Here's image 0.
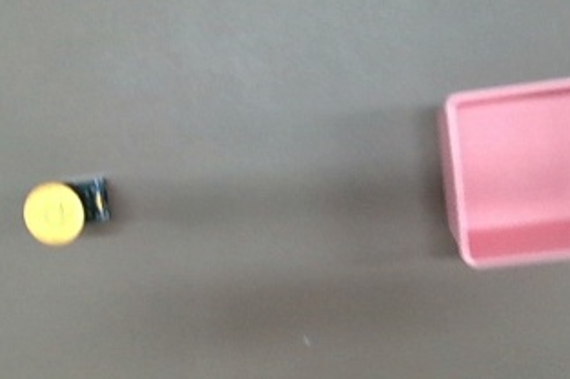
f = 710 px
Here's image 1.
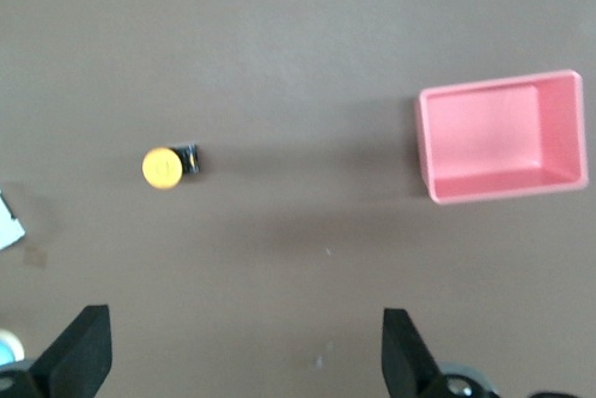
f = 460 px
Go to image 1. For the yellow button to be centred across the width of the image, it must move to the right.
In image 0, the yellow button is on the left.
